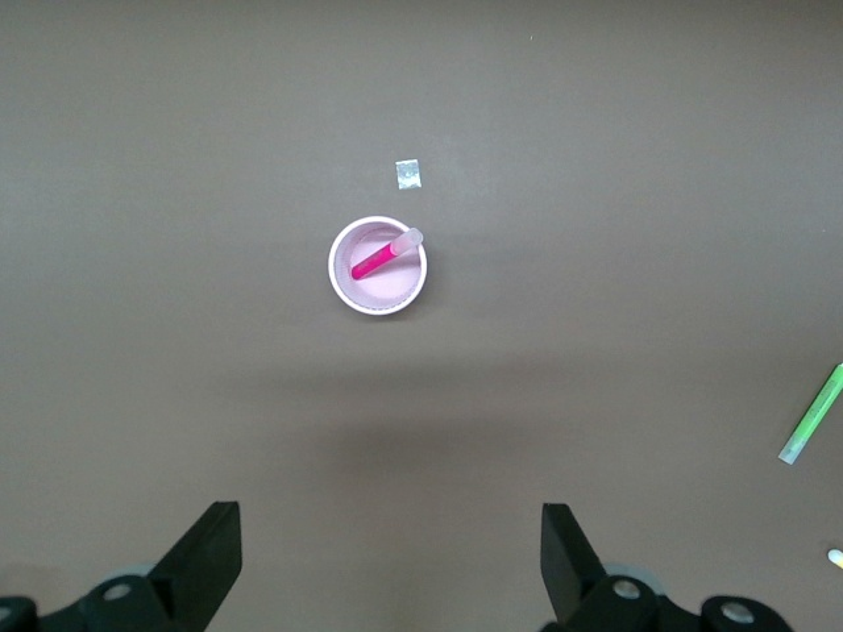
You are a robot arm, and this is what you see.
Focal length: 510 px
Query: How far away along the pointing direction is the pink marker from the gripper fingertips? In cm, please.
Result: 30.2 cm
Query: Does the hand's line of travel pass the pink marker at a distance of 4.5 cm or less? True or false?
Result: False
